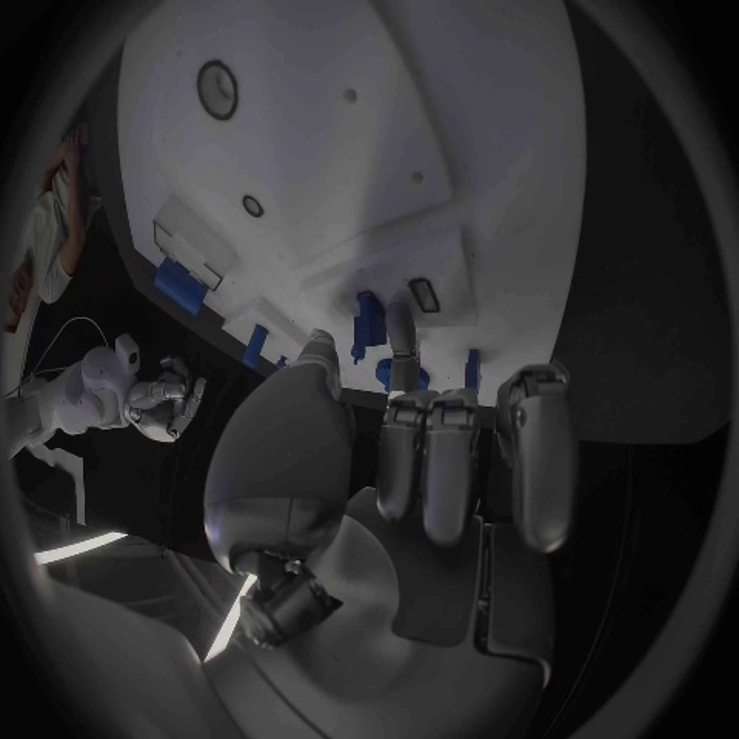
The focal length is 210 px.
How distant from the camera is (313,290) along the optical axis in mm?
136

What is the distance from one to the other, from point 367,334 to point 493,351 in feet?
0.318

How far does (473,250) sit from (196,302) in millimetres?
253

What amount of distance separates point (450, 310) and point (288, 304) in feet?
0.461

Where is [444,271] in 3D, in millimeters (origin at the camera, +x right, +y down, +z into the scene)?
(33, -37, 90)

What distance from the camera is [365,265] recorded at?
0.105 metres

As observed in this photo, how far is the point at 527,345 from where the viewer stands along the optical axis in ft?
0.397

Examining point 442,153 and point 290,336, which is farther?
point 290,336

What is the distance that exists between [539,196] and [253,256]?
0.172 m

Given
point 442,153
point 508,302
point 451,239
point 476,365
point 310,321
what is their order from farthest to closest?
point 310,321
point 476,365
point 508,302
point 451,239
point 442,153

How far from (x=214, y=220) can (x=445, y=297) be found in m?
0.158

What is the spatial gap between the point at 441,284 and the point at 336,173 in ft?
0.207

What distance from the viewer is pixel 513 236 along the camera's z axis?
0.070 meters

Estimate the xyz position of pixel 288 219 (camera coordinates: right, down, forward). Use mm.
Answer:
(-42, -61, 89)

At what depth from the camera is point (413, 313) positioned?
125 millimetres

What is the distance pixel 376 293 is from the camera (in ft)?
0.393

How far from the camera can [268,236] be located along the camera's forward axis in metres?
0.102

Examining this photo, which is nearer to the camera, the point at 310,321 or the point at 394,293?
the point at 394,293

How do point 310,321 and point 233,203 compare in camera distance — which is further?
point 310,321

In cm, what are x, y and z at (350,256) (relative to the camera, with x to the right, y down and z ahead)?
(-1.3, -5.2, 11.2)

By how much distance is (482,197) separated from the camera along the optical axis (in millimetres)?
63

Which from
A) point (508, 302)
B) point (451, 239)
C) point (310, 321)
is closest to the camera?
point (451, 239)

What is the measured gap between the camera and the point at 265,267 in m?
0.141
